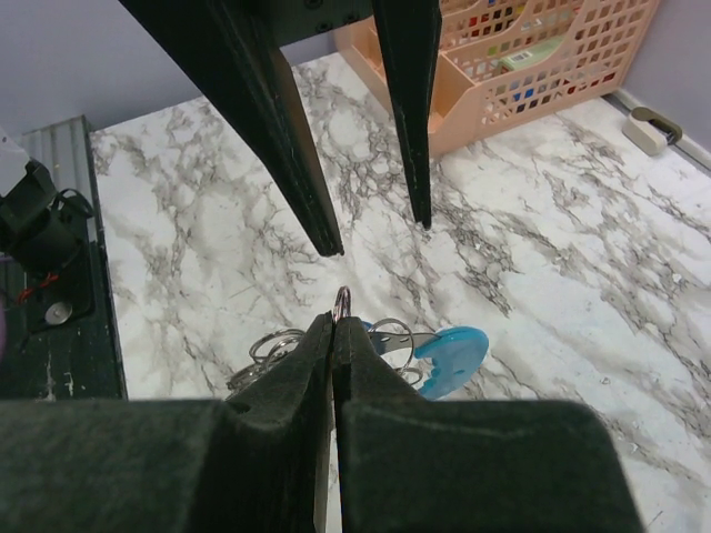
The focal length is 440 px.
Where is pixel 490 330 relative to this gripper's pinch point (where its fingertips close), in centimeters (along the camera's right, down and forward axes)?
(13.9, 4.3, 28.7)

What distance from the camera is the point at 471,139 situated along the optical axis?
583 mm

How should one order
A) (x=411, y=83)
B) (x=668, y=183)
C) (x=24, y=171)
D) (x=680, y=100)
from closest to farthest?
1. (x=411, y=83)
2. (x=24, y=171)
3. (x=668, y=183)
4. (x=680, y=100)

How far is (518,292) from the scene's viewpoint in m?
0.457

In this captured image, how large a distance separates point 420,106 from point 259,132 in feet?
0.146

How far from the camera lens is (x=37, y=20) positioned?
579 millimetres

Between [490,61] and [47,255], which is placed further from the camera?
[490,61]

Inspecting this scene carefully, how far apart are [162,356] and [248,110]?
0.398 meters

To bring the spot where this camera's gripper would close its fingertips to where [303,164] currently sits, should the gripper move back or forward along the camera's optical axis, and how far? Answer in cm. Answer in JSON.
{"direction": "back", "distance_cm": 2.2}

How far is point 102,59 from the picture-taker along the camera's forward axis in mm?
644

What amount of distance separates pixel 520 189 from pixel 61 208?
58.7 cm

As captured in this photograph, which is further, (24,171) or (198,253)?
(198,253)

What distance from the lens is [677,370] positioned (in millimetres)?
399

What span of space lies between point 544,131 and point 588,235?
0.595 feet

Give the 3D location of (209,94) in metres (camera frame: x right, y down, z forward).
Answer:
(-0.038, -0.044, 0.111)

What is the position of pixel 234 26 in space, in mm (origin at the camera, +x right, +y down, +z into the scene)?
(-29, -57, 102)

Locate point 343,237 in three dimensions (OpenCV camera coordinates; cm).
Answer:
(-1.6, -3.7, 51.7)

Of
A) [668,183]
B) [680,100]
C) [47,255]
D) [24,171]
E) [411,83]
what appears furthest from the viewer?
[680,100]

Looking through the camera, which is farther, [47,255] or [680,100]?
[680,100]

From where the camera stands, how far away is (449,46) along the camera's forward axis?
25.85 inches

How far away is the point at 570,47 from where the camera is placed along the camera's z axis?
1.748 feet

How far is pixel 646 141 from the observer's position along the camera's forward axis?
21.63 inches

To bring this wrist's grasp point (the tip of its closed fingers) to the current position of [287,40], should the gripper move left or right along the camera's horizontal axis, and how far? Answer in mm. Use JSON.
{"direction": "left", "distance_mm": 18}

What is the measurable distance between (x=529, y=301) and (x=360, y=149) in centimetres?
30.3

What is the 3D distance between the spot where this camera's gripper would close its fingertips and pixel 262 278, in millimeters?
358

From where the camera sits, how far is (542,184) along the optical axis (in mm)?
539

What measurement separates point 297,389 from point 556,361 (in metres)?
0.391
